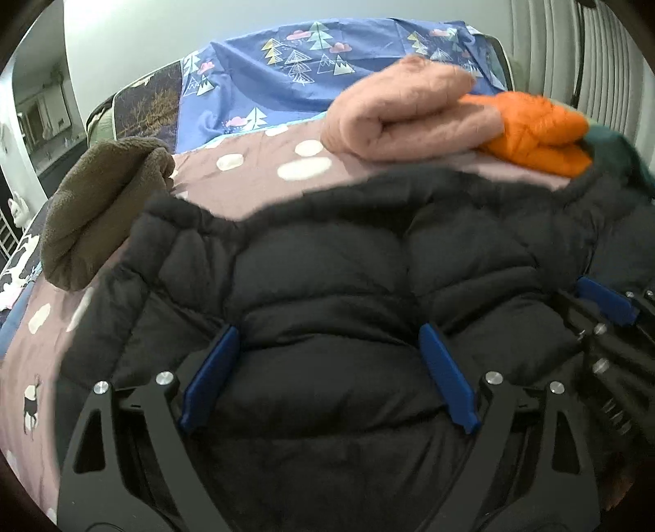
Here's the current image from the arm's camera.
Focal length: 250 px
What's the as-the-crow-flies distance from the black puffer jacket at pixel (x=348, y=266) to the blue tree-print sheet at pixel (x=286, y=82)?
A. 95.5 cm
B. 162.6 cm
Answer: A
i need the depth for the point at (x=417, y=293)
A. 2.7 cm
B. 1.3 cm
C. 5.7 cm
D. 12.0 cm
Answer: D
How far does the pink spotted bedspread at pixel (x=254, y=180) lie from the point of view of this shot?
A. 90.5 cm
B. 62.2 cm
C. 42.7 cm
D. 29.3 cm
Answer: D
Is it the blue tree-print sheet at pixel (x=286, y=82) or the black puffer jacket at pixel (x=348, y=266) that's farther from the camera?
A. the black puffer jacket
B. the blue tree-print sheet
Answer: B
Between the point at (x=422, y=419) and the point at (x=432, y=217), which is at greater depth?
A. the point at (x=422, y=419)
B. the point at (x=432, y=217)
Answer: B
